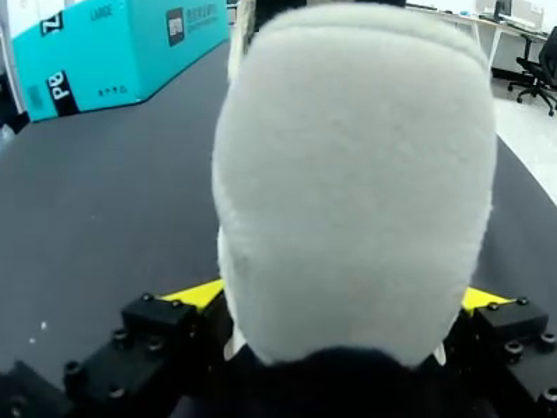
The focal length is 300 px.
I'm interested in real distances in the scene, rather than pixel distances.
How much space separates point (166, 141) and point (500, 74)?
3696 mm

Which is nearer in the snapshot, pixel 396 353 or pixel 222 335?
pixel 396 353

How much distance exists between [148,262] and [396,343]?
0.460 ft

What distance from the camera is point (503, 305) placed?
0.06 meters

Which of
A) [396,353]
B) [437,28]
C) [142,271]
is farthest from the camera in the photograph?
[142,271]

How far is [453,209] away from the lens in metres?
0.05

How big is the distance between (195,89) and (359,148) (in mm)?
361

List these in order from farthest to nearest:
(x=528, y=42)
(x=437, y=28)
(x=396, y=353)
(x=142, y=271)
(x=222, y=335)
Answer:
1. (x=528, y=42)
2. (x=142, y=271)
3. (x=222, y=335)
4. (x=396, y=353)
5. (x=437, y=28)

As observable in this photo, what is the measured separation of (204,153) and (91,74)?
0.25 m

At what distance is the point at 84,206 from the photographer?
0.20m

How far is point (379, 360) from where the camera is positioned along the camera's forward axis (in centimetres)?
6.2

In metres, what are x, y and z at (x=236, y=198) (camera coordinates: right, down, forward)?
(-0.008, -0.002, 0.055)

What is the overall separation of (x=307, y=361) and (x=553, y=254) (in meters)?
0.17

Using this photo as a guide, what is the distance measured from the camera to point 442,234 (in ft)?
0.16

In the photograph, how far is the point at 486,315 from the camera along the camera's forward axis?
61mm

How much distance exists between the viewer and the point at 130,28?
0.884 feet

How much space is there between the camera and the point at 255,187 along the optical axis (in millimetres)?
53

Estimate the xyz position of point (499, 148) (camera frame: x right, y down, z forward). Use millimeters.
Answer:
(206, -54, 215)

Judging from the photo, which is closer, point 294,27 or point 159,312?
point 294,27

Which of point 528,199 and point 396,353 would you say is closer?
point 396,353

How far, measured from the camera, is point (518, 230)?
14.3cm

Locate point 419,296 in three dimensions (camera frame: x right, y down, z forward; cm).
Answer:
(2.8, 1.8, 5.3)

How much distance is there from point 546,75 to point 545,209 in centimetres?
287.6
